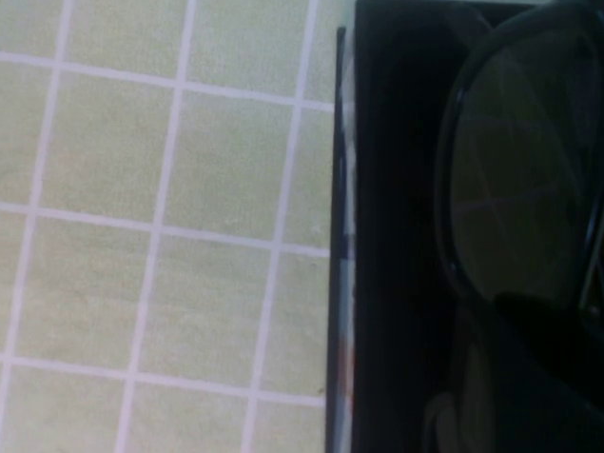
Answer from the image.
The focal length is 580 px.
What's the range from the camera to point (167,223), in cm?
19.8 centimetres
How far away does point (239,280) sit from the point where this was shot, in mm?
198 millimetres
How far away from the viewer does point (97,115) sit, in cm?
19.9 centimetres
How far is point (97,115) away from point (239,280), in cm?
7.4 centimetres
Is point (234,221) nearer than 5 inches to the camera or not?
no
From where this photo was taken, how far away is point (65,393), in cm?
19.3 centimetres
